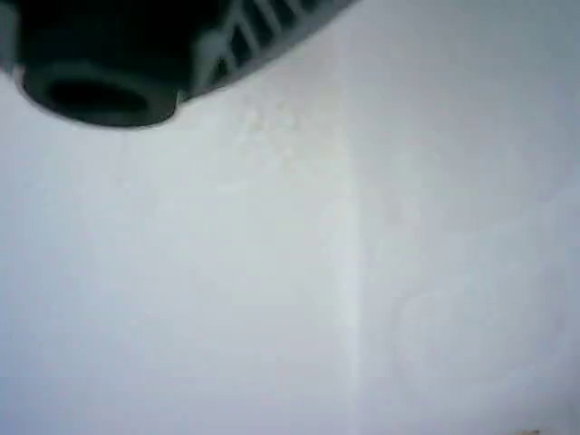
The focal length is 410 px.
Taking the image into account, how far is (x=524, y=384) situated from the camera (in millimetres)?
236
